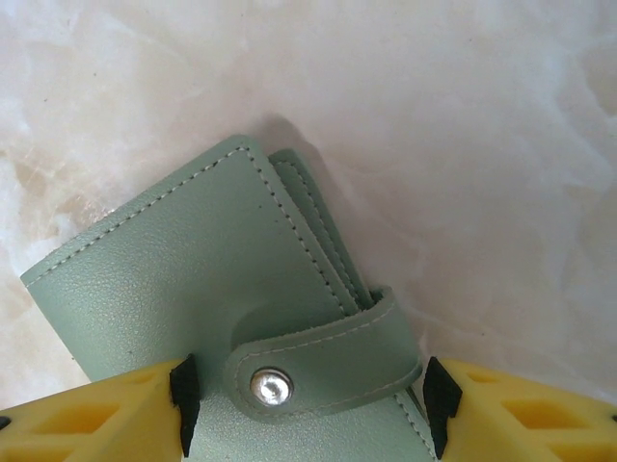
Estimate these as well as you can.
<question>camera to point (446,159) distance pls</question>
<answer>0.088m</answer>
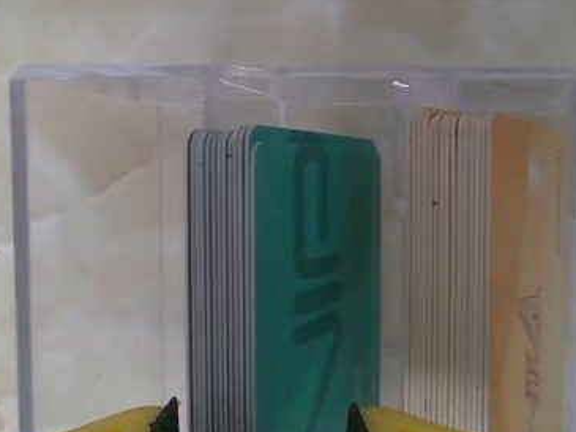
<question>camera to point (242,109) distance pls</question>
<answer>0.164m</answer>
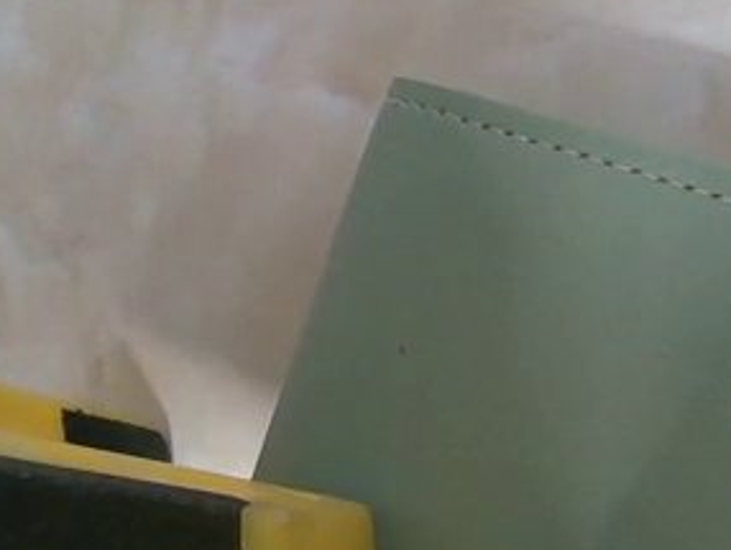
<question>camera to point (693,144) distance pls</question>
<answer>0.119m</answer>
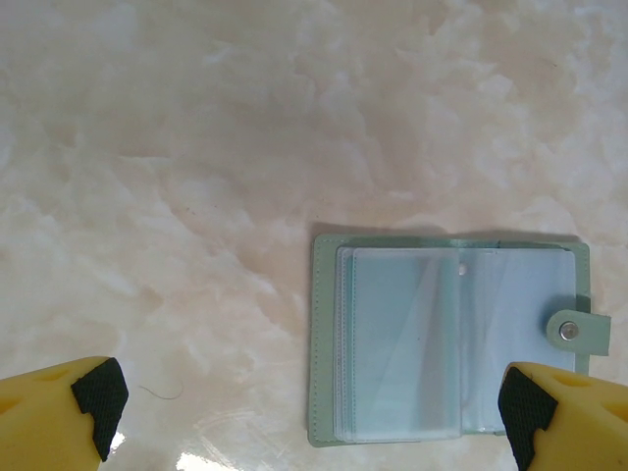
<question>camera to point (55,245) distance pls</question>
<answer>0.178m</answer>
